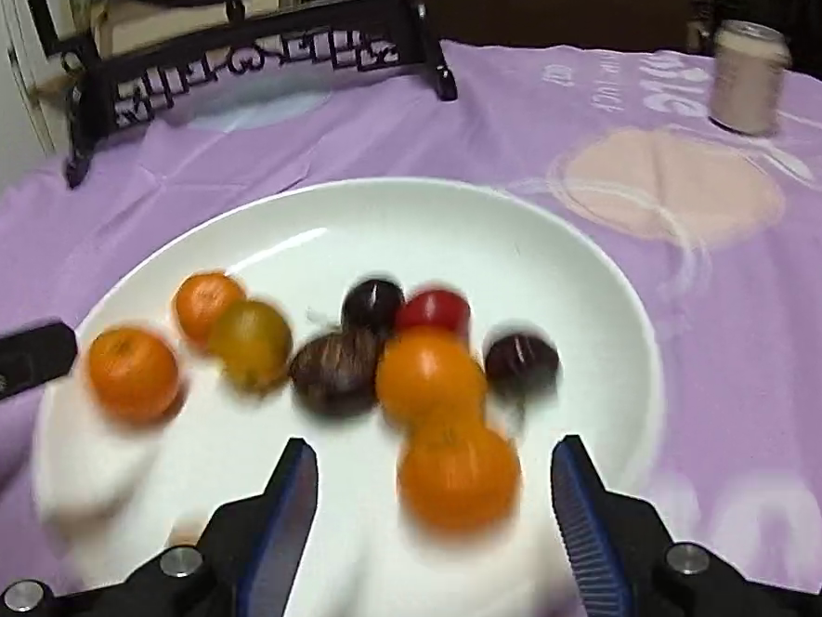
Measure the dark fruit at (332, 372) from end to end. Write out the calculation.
True size ≈ 3.4 cm
Opposite edges: (327, 414), (339, 330)
Size in pixels = √((339 - 327)² + (414 - 330)²) = 85 px
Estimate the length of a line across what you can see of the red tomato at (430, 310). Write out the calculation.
True size ≈ 2.8 cm
Opposite edges: (401, 307), (469, 316)
Size in pixels = √((469 - 401)² + (316 - 307)²) = 69 px
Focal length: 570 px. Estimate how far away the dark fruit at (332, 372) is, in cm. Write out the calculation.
Distance from the camera = focal length × true size / size in pixels = 570 × 3.4 / 85 = 22.8 cm
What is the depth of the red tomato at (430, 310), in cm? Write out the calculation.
Distance from the camera = focal length × true size / size in pixels = 570 × 2.8 / 69 = 23.1 cm
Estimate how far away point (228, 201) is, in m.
0.383
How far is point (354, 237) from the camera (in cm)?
30.6
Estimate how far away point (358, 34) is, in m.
0.522
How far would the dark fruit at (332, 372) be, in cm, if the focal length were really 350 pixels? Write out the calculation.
Distance from the camera = focal length × true size / size in pixels = 350 × 3.4 / 85 = 14.0 cm
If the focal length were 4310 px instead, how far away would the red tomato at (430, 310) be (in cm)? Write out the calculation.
Distance from the camera = focal length × true size / size in pixels = 4310 × 2.8 / 69 = 174.9 cm
